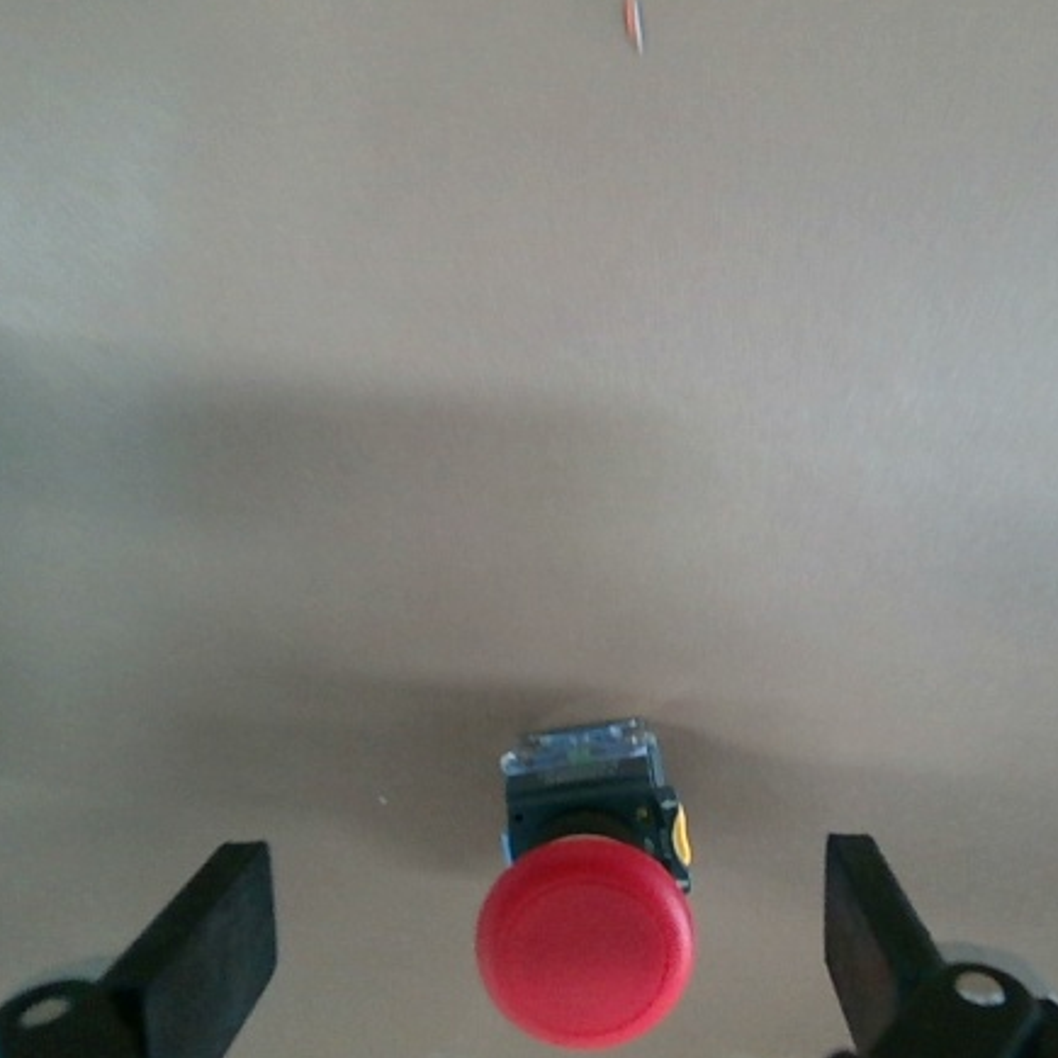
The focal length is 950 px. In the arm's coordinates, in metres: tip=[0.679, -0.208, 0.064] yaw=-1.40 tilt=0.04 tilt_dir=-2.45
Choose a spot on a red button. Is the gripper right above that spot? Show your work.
Red button: at (587, 920)
Going straight down, the gripper lands at: (556, 832)
Gap right in the image: about 0.006 m
Gap up in the image: about -0.014 m
Image right, in the arm's axes = (cos(yaw), sin(yaw)) = (cos(-1.40), sin(-1.40)) = (0.170, -0.985)
Image up, in the arm's axes = (-sin(yaw), cos(yaw)) = (0.985, 0.170)
Move = gap right * image right + gap up * image up = 0.006 * (0.170, -0.985) + (-0.014) * (0.985, 0.170) = (-0.013, -0.008) m
Goal = tip + move = (0.679, -0.208) + (-0.013, -0.008) = (0.666, -0.216) m
Length of the move = sqrt((-0.013)^2 + (-0.008)^2) = 0.015 m
Lined up (within 0.02 m)? 0.015 < 0.02, so yes
